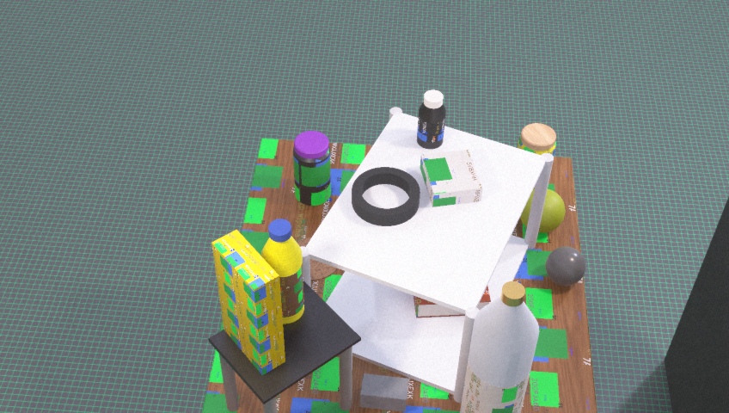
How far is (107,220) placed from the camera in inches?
104.83

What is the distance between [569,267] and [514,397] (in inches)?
12.98

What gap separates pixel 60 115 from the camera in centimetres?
295.3

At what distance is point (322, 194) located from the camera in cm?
180.3

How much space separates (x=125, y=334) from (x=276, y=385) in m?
1.153

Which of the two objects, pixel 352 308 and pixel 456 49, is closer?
pixel 352 308

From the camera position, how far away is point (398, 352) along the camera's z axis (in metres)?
1.589

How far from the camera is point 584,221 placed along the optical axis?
8.821ft

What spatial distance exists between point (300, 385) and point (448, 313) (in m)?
0.271

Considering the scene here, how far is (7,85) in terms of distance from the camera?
3.045 m

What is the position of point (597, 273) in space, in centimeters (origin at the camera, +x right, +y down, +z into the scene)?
(59.8, 17.1, 256.3)

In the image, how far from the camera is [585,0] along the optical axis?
11.183 ft

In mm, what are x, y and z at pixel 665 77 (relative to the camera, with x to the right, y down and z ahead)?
(940, -401, 3123)

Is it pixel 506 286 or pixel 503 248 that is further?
pixel 503 248

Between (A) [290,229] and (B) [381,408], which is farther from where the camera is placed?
(B) [381,408]

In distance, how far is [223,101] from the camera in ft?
9.869

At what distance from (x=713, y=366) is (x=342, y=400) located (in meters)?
0.890
